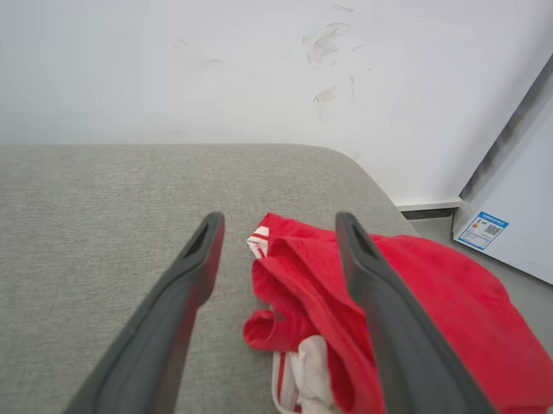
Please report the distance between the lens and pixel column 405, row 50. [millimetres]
503 mm
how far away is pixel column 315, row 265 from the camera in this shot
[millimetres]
175 mm
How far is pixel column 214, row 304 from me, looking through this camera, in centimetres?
19.5 cm
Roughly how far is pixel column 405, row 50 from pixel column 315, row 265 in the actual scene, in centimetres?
50.7 cm
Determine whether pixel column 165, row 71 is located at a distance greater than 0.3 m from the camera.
yep
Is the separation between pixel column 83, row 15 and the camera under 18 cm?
nope
